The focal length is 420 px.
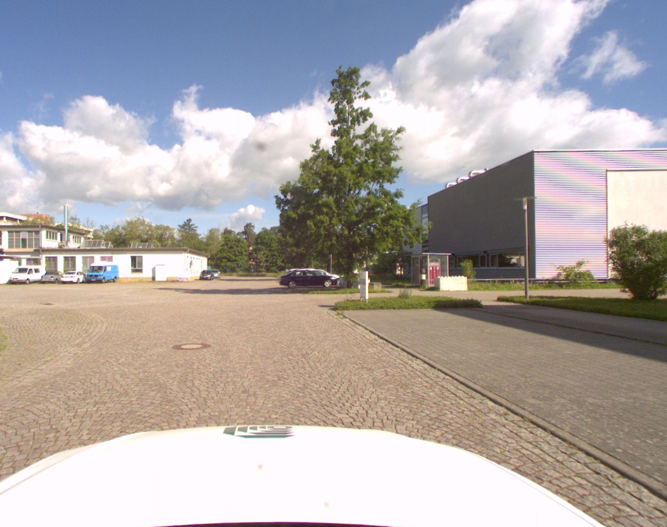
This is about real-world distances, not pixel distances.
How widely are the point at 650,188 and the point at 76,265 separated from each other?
5534cm

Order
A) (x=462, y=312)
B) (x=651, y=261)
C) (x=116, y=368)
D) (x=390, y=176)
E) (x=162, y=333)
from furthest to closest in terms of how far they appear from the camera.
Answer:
(x=390, y=176) > (x=651, y=261) > (x=462, y=312) > (x=162, y=333) > (x=116, y=368)

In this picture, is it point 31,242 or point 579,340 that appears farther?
point 31,242

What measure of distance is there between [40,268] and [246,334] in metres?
47.8

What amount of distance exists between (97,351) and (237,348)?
2776 mm

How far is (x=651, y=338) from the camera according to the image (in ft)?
31.3

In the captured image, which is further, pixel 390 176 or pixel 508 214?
pixel 508 214

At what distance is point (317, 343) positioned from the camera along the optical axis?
8.85m

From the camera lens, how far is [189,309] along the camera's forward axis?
16.2 meters

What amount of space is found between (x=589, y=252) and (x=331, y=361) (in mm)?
28040

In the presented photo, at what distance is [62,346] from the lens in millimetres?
8127

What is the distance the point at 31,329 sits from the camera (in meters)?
10.4

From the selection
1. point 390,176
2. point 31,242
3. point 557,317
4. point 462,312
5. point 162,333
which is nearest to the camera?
point 162,333

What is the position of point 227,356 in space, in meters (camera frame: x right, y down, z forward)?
(-1.92, 1.62, 7.24)

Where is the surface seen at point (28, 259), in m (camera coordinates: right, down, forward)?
(-37.87, -0.52, 46.08)

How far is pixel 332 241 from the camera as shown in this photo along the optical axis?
24.7 metres

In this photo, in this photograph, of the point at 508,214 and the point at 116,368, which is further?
the point at 508,214

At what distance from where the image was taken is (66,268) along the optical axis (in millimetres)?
48827

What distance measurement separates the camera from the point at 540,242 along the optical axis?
29.8 m

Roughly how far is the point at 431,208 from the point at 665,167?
60.0 ft

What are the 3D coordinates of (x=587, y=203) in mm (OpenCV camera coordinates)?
(15434, -3735, 30343)

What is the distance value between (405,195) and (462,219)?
44.2 feet

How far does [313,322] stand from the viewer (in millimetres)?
12072
